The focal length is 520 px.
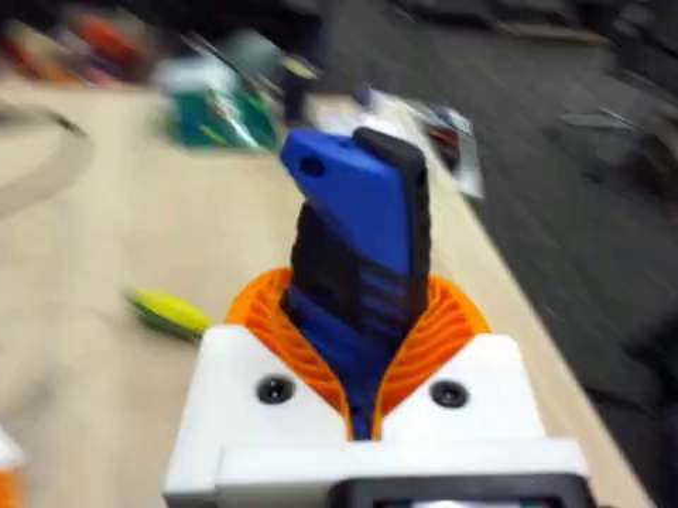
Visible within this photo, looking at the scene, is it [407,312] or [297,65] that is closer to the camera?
[407,312]

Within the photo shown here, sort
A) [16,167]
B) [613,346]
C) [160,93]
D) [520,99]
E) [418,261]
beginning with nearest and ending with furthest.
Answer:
[418,261] < [16,167] < [160,93] < [613,346] < [520,99]

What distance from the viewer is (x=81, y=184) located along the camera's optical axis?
0.61 m

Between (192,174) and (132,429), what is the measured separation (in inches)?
13.21

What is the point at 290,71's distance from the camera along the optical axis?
761 millimetres

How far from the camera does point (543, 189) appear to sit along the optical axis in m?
2.18

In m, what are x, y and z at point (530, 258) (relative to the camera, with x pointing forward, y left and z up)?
(1.873, -0.696, -0.018)

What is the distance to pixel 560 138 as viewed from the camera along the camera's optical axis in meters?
2.50

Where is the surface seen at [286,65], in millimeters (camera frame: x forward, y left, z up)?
(769, 79, 282)

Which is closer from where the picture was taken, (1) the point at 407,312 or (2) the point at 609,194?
(1) the point at 407,312

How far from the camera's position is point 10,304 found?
487 millimetres

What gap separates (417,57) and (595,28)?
1.61 meters

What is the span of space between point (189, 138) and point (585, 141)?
235.9 cm

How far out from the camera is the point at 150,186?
63.0cm

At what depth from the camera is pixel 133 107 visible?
0.72 meters

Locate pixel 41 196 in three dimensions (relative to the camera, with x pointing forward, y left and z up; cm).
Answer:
(57.9, 33.2, 6.4)

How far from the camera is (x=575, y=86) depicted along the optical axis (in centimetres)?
293.6

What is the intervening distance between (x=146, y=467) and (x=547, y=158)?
90.62 inches

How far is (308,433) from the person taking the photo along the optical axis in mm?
105

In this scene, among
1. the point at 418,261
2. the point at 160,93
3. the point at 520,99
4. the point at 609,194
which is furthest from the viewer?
the point at 520,99

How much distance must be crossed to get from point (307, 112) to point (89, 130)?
296mm

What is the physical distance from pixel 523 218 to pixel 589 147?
80.0cm

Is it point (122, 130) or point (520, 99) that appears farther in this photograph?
point (520, 99)
